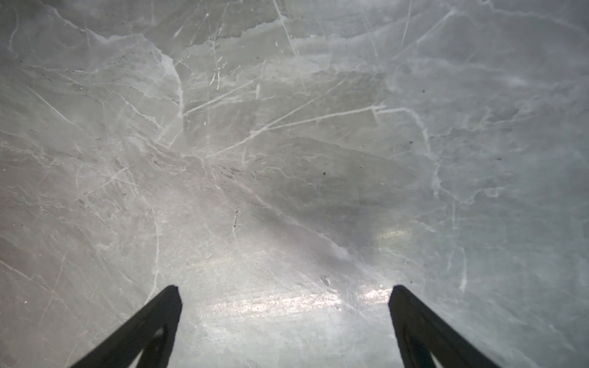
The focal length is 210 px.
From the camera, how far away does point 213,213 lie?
166 millimetres

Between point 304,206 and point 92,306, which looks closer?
point 304,206

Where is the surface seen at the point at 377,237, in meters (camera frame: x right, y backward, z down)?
(0.064, -0.145, 0.039)

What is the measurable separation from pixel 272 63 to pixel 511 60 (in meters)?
0.16

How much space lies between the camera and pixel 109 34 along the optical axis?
7.24 inches

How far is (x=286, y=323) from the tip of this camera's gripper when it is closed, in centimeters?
8.1

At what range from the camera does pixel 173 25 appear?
17.3 cm

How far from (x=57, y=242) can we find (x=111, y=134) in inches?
4.32

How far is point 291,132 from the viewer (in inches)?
6.14

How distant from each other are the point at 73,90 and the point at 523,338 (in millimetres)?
390

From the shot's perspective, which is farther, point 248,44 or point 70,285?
point 70,285

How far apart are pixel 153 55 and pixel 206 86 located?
5.7 cm

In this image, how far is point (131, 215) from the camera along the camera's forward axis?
7.05 inches

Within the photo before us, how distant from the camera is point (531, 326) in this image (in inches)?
5.10

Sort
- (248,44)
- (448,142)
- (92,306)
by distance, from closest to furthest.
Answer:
(448,142), (248,44), (92,306)

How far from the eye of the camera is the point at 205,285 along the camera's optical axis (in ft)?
0.55

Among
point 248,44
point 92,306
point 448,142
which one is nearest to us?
point 448,142

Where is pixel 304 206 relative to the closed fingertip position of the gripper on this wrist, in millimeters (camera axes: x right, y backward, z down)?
(14, -60, -30)

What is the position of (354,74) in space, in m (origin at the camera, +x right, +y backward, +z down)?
(0.049, -0.148, -0.070)

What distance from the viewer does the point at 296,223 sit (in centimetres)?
15.5

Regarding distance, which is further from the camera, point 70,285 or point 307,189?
point 70,285

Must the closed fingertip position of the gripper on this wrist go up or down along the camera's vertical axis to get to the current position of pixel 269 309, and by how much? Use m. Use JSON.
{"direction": "down", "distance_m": 0.044}

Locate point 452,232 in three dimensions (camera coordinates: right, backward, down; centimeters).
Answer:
(11.0, -13.7, 3.4)

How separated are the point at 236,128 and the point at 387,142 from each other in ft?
0.37

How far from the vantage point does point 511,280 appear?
13.1 cm

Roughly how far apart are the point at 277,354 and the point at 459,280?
0.14m

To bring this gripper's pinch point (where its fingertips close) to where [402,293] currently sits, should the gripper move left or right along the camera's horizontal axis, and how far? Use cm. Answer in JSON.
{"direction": "right", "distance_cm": 5.0}
